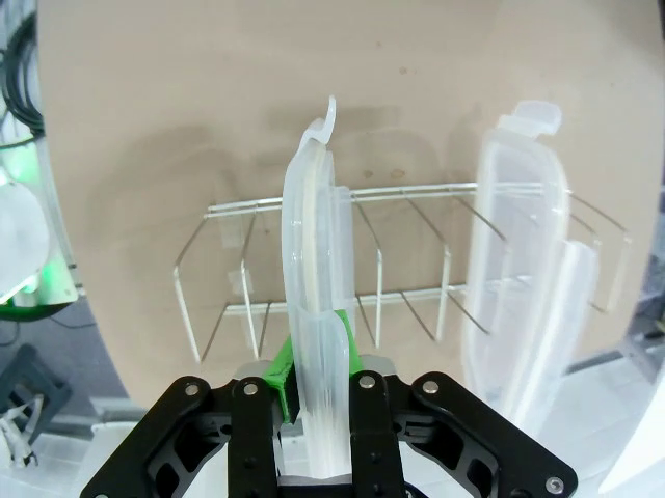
<question>how far away is the point at [515, 362] from the point at [579, 376]
(a) 95 centimeters (b) 48 centimeters (c) 186 centimeters (d) 364 centimeters</question>
<answer>(c) 186 centimeters</answer>
<question>Camera-to-point at [217, 440] range?
(a) 11 centimeters (b) 20 centimeters</question>
<answer>(a) 11 centimeters</answer>
<question>How far away does the point at [464, 405] sit from the point where this was shot?
(a) 17 centimeters (b) 10 centimeters (c) 30 centimeters</question>
<answer>(b) 10 centimeters</answer>
